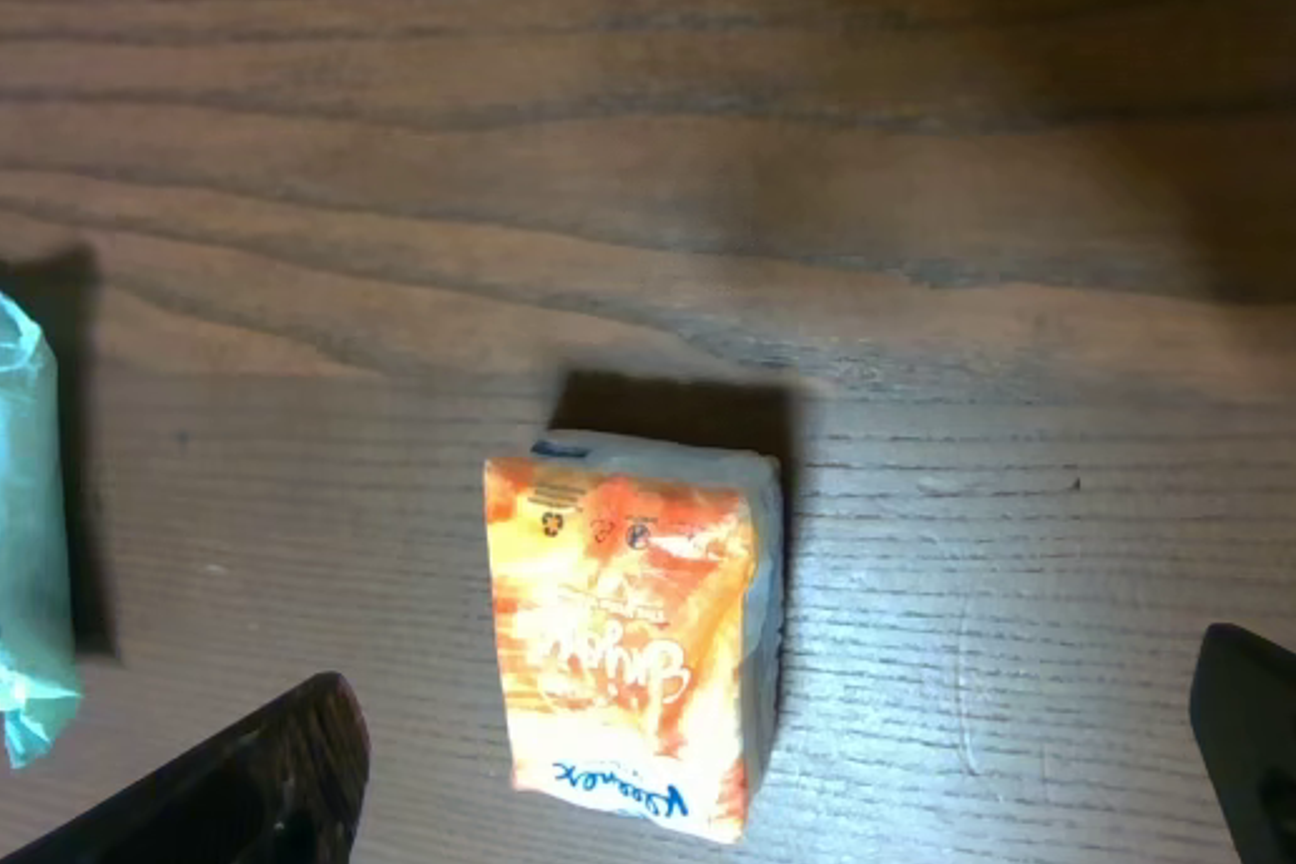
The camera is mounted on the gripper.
required jaw opening for the orange packet at (634, 551) = 5.3 cm.
distant one of the pale green packet at (13, 591), the orange packet at (634, 551) = The pale green packet.
